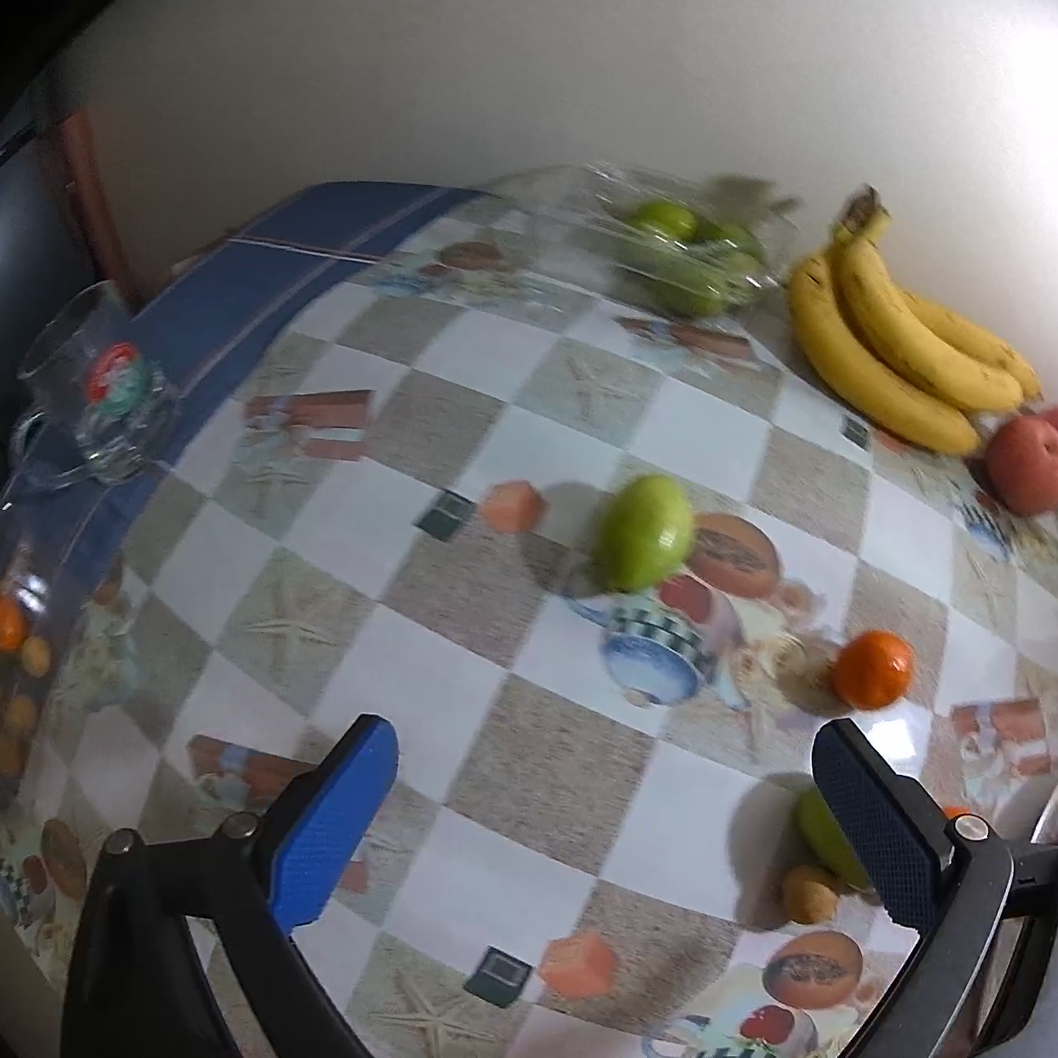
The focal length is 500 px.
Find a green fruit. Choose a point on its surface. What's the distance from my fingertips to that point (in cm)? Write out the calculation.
Where the fingertips would meet: at (599, 702), depth ≈ 13.1 cm
Green fruit: at (644, 533), depth ≈ 19.5 cm
Ahead = object depth − fingertip depth = 19.5 − 13.1 = 6.4 cm
Right of the fingertips ≈ 1.7 cm
Down from the fingertips ≈ -5.0 cm
Total distance = √(ahead² + right² + down²) = √(6.4² + 1.7² + (-5.0)²) = 8.3 cm
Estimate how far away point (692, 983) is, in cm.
15.0
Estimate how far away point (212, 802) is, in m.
0.154
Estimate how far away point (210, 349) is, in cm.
26.5
